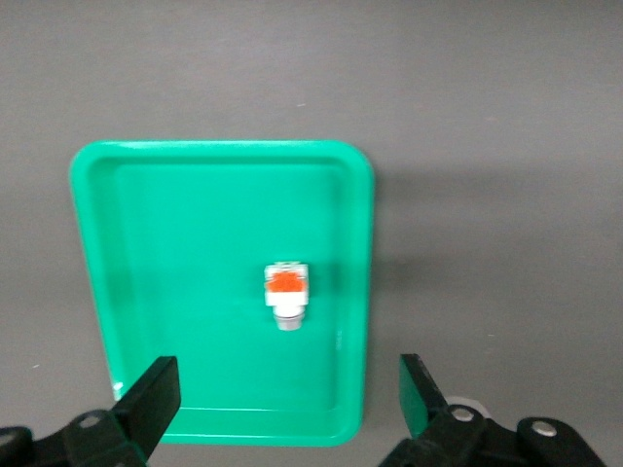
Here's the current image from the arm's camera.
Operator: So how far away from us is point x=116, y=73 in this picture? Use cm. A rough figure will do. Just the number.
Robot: 32
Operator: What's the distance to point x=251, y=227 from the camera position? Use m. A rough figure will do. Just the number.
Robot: 0.36
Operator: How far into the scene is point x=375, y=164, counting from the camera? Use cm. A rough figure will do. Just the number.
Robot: 34
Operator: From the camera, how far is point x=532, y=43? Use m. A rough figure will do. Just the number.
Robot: 0.31
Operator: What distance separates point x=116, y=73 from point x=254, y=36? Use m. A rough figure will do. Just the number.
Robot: 0.12
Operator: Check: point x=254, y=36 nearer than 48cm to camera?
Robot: yes
